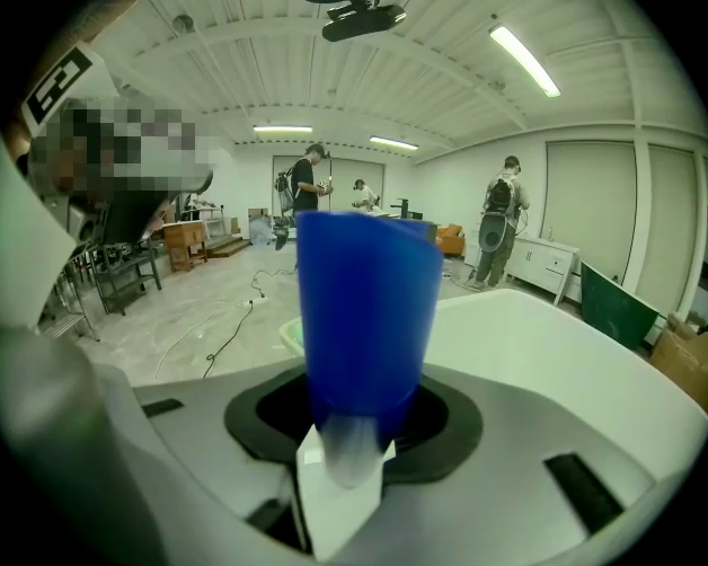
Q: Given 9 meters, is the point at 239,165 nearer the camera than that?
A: yes
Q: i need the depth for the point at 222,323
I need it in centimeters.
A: 112.8 centimeters
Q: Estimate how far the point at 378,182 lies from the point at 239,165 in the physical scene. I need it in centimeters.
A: 418.8 centimeters
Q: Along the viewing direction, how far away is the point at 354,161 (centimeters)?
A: 433.0 centimeters
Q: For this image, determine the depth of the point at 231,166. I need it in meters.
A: 3.659 meters
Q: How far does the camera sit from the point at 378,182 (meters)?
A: 4.679 meters
